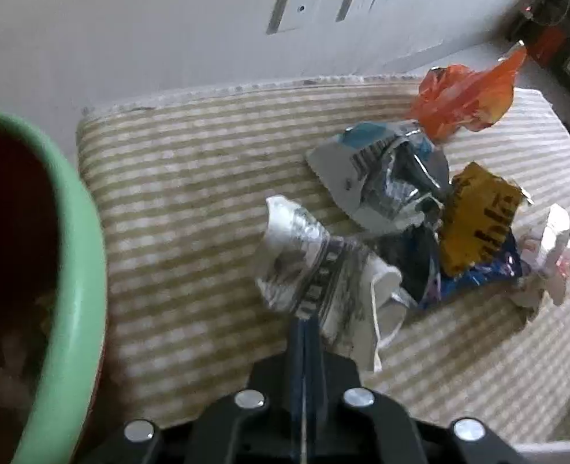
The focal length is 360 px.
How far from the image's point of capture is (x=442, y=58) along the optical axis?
4.013ft

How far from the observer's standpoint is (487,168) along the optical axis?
26.3 centimetres

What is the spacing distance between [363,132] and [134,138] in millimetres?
136

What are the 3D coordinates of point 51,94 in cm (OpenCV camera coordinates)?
(-27.0, -15.8, 32.2)

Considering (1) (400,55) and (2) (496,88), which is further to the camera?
(1) (400,55)

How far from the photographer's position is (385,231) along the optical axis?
0.622 ft

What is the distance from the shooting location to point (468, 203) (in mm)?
170

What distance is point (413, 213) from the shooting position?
187 millimetres

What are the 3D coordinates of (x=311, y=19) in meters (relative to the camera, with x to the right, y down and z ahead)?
(0.042, -0.379, 0.554)

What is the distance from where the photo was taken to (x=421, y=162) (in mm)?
197

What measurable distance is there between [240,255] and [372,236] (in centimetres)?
7.6

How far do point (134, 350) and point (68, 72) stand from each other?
341mm

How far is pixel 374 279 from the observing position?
0.144 metres

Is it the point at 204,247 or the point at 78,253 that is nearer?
the point at 78,253

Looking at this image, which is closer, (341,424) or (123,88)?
(341,424)

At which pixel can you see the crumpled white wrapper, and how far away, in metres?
(326, 275), 0.153 metres

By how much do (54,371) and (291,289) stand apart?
103mm

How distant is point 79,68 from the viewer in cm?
32.7
